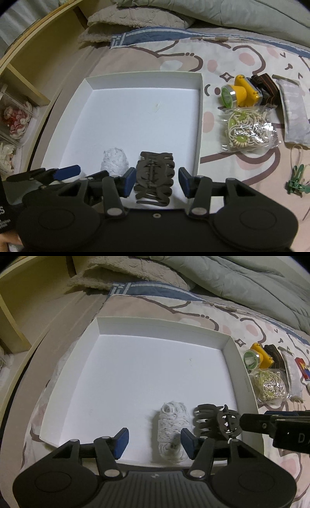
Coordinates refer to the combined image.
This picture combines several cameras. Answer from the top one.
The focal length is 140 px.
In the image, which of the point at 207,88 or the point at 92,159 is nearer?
the point at 92,159

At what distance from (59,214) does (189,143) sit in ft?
0.780

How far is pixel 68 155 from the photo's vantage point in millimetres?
302

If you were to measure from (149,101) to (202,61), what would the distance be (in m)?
0.185

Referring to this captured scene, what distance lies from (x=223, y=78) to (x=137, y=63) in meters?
0.254

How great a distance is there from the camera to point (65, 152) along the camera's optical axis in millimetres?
309

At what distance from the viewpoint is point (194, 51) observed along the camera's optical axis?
36.1 centimetres

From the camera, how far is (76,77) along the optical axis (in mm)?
488

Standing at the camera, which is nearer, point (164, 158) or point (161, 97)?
point (164, 158)

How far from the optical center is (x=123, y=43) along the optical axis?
468 millimetres

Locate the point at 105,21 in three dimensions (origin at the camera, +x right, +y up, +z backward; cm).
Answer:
(-21.4, 45.5, -41.6)

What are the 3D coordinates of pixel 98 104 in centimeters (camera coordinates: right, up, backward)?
(-16.0, 8.3, -35.8)

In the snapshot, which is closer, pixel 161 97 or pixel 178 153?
pixel 178 153

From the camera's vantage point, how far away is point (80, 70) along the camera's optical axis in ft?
1.656

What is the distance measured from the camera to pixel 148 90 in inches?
13.40

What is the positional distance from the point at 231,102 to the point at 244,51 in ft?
0.674

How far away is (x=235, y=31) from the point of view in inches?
15.82
